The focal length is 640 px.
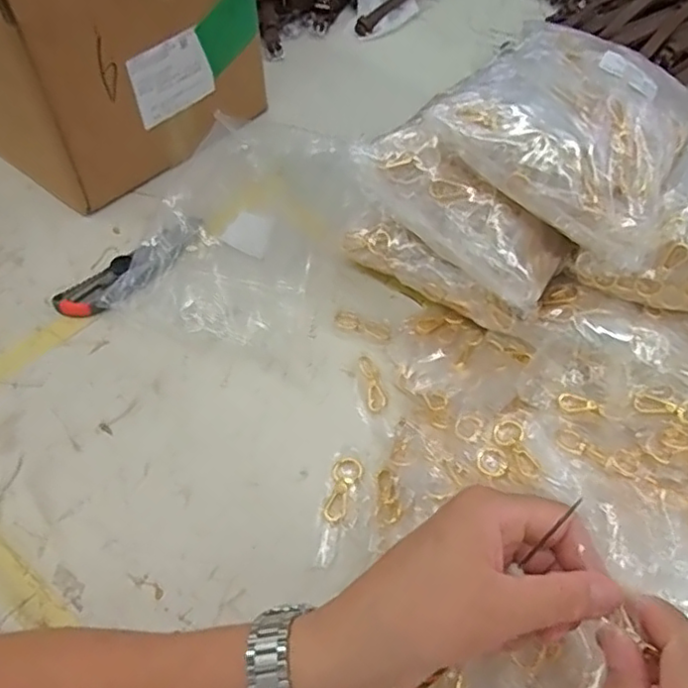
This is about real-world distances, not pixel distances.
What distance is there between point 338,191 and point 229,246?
0.370 feet

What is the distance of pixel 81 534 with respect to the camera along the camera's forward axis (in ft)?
1.467

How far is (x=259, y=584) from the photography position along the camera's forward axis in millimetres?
430

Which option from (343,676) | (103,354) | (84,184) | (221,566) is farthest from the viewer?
(84,184)

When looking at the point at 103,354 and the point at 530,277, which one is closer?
the point at 530,277

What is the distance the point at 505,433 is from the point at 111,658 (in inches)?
11.01

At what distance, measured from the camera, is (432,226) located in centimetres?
50.3

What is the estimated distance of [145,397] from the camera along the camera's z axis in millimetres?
519

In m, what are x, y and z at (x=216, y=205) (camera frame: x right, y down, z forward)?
(-0.124, -0.136, 0.640)

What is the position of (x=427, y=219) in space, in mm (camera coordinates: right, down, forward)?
(67, -98, 502)

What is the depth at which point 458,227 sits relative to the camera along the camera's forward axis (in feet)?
1.607

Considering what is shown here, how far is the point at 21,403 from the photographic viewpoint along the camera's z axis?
0.514 m

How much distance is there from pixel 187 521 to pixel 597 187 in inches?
14.70

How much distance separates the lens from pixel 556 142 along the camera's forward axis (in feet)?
1.444

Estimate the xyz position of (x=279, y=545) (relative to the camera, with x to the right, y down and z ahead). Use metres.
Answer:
(-0.044, 0.140, 0.445)

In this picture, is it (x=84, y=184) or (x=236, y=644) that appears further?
(x=84, y=184)

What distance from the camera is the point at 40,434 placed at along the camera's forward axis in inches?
19.50

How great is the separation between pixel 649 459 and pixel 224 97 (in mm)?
547

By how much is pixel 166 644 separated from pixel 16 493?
0.202 m

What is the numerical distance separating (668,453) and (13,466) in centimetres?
46.6

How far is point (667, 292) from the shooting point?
476 millimetres

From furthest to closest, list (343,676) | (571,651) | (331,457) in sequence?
1. (331,457)
2. (571,651)
3. (343,676)

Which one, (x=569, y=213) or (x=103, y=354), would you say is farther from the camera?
(x=103, y=354)
